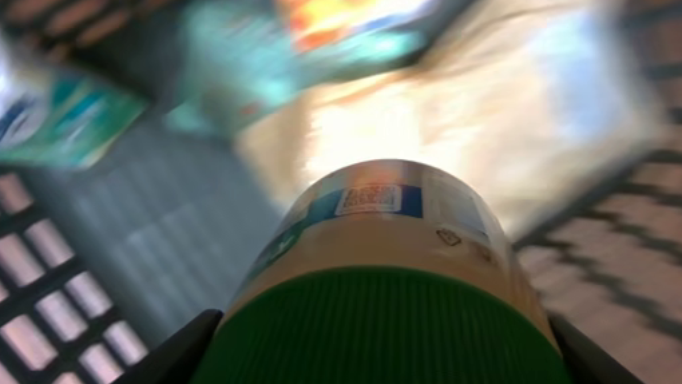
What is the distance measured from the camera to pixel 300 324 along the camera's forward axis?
0.210 feet

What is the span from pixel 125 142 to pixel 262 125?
9.4 cm

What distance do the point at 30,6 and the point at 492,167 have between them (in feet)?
0.744

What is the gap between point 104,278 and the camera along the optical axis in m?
0.271

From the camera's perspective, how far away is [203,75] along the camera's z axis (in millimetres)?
239

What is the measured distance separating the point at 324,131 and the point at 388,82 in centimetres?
4.1

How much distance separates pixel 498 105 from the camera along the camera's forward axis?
0.747ft

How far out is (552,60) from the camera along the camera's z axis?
22.8cm

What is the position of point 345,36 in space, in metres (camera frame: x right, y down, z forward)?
(0.003, -0.082, 0.230)

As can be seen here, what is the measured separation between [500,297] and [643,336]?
16.3 cm

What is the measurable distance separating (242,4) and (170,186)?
0.115 m

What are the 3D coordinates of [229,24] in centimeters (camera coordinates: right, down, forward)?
(-5.8, -8.7, 23.0)

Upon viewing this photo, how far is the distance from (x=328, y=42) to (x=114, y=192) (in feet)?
0.511

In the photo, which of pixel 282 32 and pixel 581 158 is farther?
pixel 581 158

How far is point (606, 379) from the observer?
6.1 centimetres

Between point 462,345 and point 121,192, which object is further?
point 121,192

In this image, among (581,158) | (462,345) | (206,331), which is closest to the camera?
(462,345)

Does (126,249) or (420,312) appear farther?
(126,249)

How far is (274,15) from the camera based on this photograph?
0.226 meters

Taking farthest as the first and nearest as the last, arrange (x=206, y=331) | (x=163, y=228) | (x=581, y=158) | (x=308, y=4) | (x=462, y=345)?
1. (x=163, y=228)
2. (x=581, y=158)
3. (x=308, y=4)
4. (x=206, y=331)
5. (x=462, y=345)

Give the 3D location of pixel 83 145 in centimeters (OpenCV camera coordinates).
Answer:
(-13.5, -2.5, 23.9)

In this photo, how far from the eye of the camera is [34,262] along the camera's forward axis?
23.5 centimetres

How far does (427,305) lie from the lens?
0.210ft
